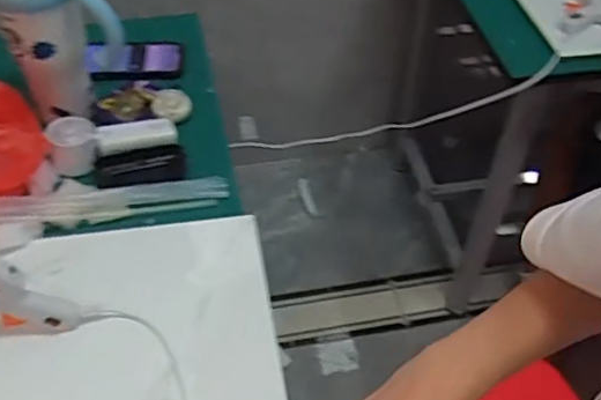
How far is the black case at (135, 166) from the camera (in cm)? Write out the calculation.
Edges: (94, 172), (186, 161)
Physical size: about 11.6 cm
Apparent size = sqrt((186 - 94)^2 + (172 - 161)^2) = 93 px
Focal length: about 660 px
Distance from the camera = focal length * physical size / apparent size = 660 * 11.6 / 93 = 82.3 cm
